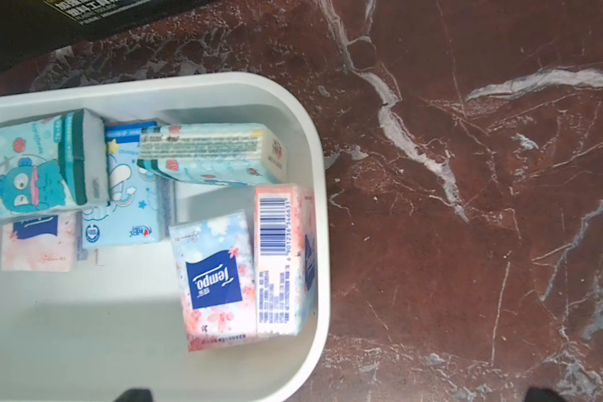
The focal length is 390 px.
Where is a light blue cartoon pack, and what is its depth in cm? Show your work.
Position in the image: (40, 165)
Edges: (29, 121), (45, 214)
Apparent span = sqrt((45 - 29)**2 + (214 - 121)**2) = 94 px
Real span ~ 5.3 cm
Depth = focal length * real span / apparent span = 390 * 5.3 / 94 = 22.0 cm
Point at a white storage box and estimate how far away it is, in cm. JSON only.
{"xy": [25, 340], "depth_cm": 26.5}
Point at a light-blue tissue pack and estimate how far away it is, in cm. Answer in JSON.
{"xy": [136, 217], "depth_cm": 24.7}
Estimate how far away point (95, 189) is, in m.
0.23
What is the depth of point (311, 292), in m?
0.22
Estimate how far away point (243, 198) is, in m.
0.27
